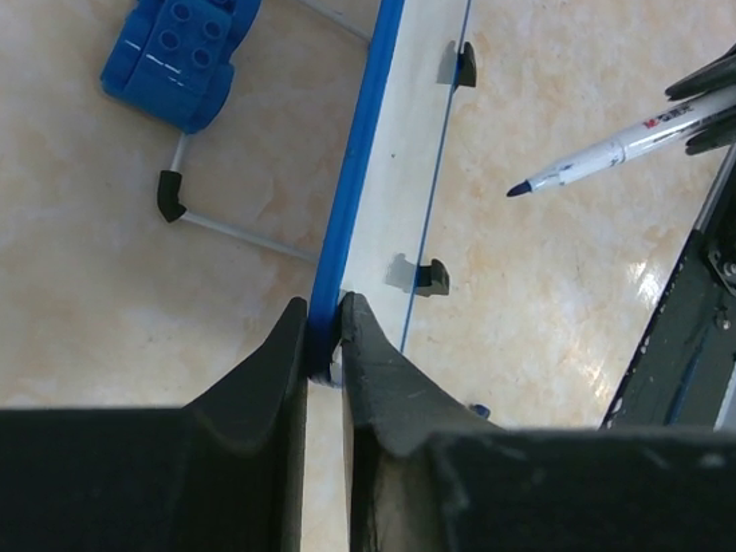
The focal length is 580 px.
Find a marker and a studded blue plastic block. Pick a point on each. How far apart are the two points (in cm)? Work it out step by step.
Marker: pixel (697, 113), depth ≈ 17.0 cm
Studded blue plastic block: pixel (168, 70), depth ≈ 25.9 cm
Difference in the image plane ≈ 18.5 cm
Depth difference = 25.9 - 17.0 = 8.9 cm
Total distance = √(difference in the image plane² + depth difference²) = √(18.5² + 8.9²) = 20.5 cm
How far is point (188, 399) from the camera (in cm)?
28.7
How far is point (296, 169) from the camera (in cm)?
33.5
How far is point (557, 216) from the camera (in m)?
0.45
